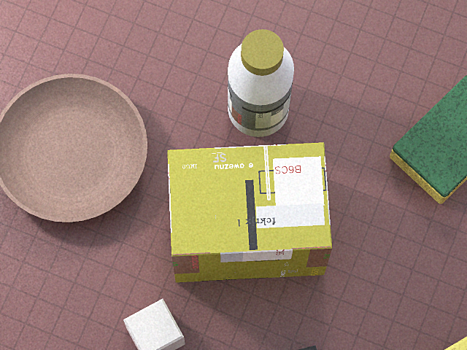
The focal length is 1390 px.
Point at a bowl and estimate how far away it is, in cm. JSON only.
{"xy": [71, 147], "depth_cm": 107.3}
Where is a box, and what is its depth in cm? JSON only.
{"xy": [249, 212], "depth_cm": 97.6}
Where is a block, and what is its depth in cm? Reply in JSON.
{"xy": [155, 328], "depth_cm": 100.3}
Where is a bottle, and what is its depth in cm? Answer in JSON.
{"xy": [260, 84], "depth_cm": 98.9}
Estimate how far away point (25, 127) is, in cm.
107.5
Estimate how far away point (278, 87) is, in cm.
99.7
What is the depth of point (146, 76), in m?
1.095
